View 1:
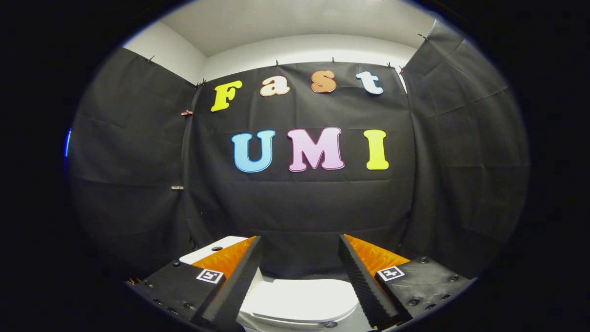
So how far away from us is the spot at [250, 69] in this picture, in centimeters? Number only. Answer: 147.5
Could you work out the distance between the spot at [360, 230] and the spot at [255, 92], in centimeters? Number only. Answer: 154.8
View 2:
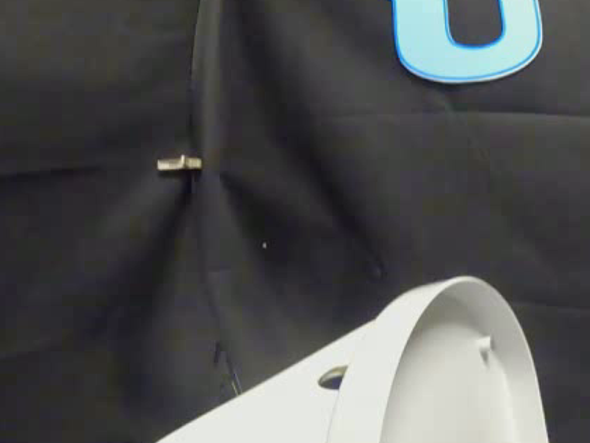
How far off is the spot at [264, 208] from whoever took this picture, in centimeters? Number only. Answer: 107.0
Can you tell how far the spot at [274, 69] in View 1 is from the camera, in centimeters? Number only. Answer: 135.7
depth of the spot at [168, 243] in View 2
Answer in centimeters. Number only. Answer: 111.0
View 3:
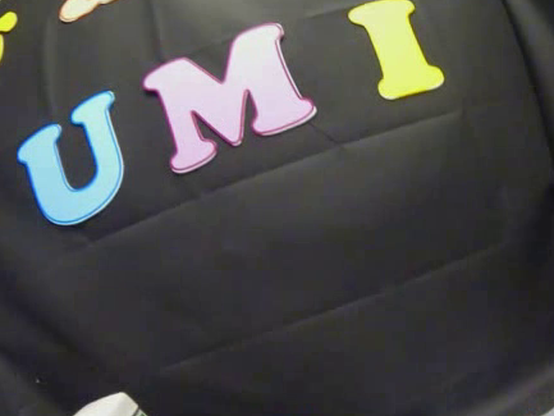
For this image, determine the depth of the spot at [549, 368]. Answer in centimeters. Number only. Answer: 90.5
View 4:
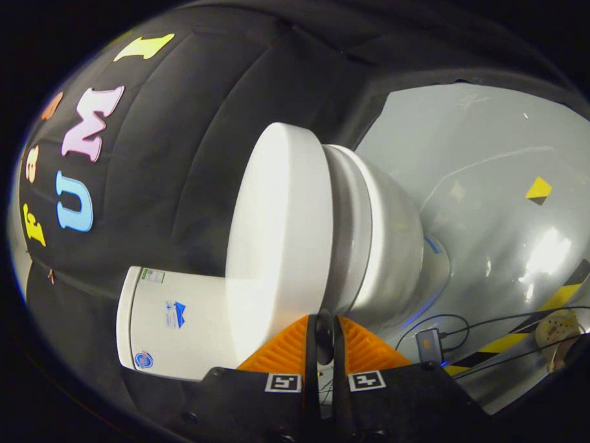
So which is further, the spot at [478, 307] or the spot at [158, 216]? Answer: spot at [158, 216]
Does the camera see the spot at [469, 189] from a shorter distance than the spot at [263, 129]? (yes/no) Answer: yes
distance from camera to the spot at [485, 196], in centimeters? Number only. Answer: 26.0
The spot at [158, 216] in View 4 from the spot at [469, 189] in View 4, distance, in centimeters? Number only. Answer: 103.4
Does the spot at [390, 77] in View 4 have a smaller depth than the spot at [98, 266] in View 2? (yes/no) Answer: yes
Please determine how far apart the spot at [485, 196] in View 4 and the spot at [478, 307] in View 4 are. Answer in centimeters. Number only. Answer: 22.0
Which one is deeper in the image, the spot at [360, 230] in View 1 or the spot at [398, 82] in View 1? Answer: spot at [398, 82] in View 1
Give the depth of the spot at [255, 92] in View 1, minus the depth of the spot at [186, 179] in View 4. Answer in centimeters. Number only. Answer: 56.5
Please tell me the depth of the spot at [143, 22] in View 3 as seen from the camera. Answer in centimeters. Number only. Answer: 107.6
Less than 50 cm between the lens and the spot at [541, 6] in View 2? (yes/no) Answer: no
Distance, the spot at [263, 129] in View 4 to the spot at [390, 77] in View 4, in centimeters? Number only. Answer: 57.1
